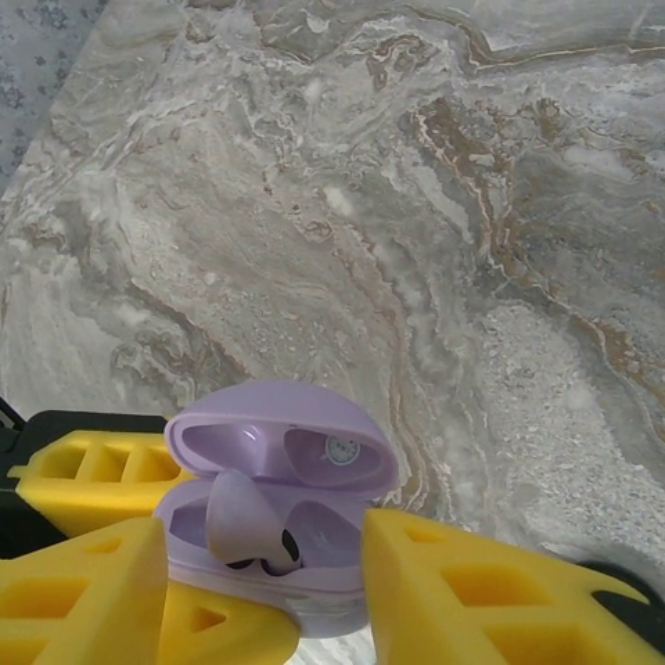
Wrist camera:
> Is the charging case at (317,457) located at a straight-line distance greater than 2 inches from the gripper's fingertips? Return a boolean.
False
> Given the location of the earbud at (247,532), what camera-frame translation (left/right, up/down, forward/back) would bring the lid at (290,432) to it?
Left by 0.3 inches / down by 0.7 inches / back by 0.2 inches.
